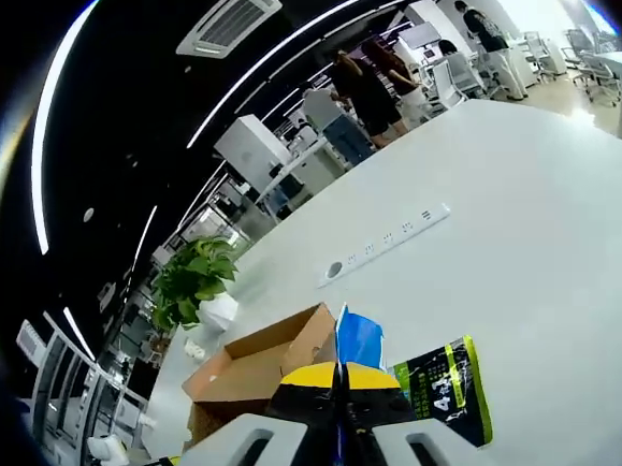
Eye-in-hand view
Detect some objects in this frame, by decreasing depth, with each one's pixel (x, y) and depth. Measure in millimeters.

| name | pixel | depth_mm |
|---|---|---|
| white office chair | [450, 96] | 1768 |
| green potted plant | [194, 277] | 570 |
| white power strip | [407, 230] | 397 |
| brown cardboard box | [243, 378] | 303 |
| black and green packet | [444, 383] | 181 |

